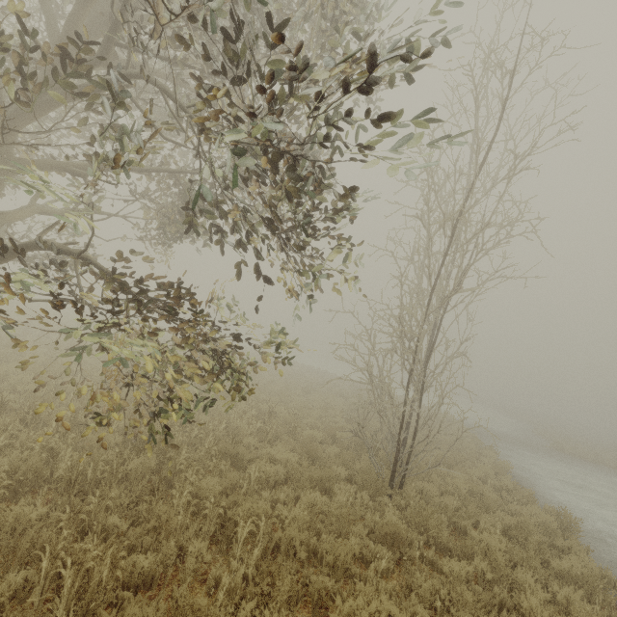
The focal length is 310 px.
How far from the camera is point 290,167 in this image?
10.4 feet

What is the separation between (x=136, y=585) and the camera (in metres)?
3.83

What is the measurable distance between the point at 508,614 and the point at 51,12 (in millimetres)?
13450

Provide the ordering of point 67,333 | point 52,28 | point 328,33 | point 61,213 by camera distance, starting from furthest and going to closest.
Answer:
1. point 61,213
2. point 52,28
3. point 328,33
4. point 67,333

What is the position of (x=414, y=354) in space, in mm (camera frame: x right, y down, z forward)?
(2347, 1018, 6859)

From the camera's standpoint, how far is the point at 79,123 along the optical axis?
4008mm

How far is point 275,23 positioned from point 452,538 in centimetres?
1139

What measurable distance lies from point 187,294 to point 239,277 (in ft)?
2.69

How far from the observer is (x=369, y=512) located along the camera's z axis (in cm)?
711

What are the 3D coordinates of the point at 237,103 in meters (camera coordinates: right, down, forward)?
(-1.45, -4.18, 6.29)

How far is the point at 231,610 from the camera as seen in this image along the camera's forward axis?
3635mm

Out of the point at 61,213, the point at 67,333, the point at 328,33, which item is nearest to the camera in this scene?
the point at 67,333

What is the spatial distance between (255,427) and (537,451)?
885 inches

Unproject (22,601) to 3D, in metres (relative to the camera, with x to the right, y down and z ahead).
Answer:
(-3.18, 3.25, 3.43)

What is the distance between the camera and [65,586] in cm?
319

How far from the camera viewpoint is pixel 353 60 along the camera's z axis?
3213mm

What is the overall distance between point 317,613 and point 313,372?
2657 cm

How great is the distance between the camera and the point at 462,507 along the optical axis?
330 inches

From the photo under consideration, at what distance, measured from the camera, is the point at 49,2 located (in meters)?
6.14

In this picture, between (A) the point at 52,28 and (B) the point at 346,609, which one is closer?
(B) the point at 346,609

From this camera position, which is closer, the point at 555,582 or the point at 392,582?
the point at 392,582

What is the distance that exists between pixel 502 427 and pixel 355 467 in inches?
1134

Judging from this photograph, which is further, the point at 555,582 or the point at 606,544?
the point at 606,544
